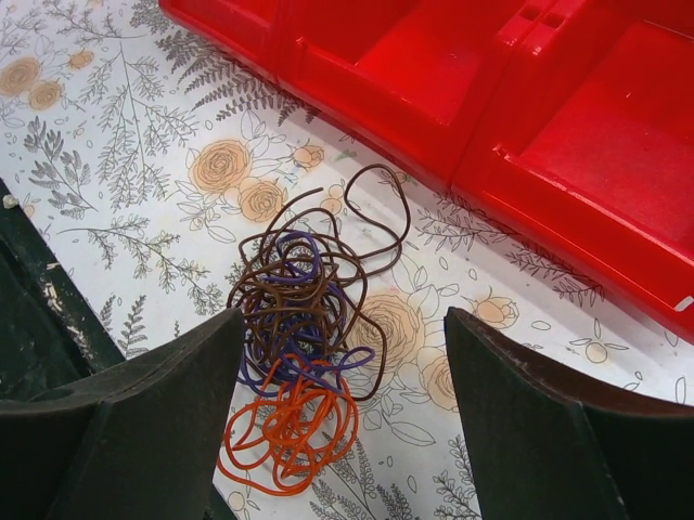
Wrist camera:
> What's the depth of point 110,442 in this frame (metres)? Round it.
0.07 metres.
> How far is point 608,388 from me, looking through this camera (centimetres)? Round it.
Around 8 centimetres.
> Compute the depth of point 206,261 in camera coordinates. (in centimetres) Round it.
Around 24 centimetres.
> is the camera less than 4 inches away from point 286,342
no
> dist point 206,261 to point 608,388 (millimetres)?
Around 211 millimetres.
